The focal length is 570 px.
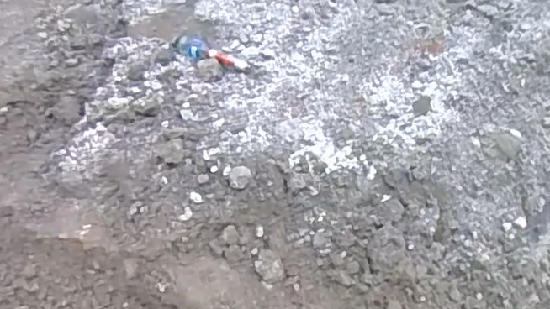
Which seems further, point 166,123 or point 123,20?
point 123,20

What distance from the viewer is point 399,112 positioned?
129.4cm

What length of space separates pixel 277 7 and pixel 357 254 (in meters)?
0.913

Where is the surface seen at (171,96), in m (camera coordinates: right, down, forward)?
(-0.257, -0.146, 1.422)

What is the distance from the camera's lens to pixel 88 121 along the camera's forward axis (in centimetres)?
139.7

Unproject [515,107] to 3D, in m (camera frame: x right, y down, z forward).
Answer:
(0.566, -0.112, 1.337)

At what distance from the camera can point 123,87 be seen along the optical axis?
4.806ft

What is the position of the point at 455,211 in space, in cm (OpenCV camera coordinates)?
(37.7, 11.9, 119.1)

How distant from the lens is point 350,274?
3.737ft

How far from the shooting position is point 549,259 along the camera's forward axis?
1.224 meters

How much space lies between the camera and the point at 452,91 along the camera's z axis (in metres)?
1.327

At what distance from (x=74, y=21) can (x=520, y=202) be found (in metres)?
1.484

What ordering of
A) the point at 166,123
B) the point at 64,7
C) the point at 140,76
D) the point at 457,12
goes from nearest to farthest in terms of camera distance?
the point at 166,123 → the point at 140,76 → the point at 457,12 → the point at 64,7

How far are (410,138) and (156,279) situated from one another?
605 mm

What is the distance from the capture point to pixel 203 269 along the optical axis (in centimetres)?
115.1

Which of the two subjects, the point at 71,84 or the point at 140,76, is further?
the point at 71,84

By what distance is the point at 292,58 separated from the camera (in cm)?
152.2

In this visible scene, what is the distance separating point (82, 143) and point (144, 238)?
34.4 cm

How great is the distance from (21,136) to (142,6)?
553mm

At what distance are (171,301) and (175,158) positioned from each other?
299 mm

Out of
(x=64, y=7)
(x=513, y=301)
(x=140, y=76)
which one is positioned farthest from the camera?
(x=64, y=7)

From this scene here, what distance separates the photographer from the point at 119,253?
3.813ft
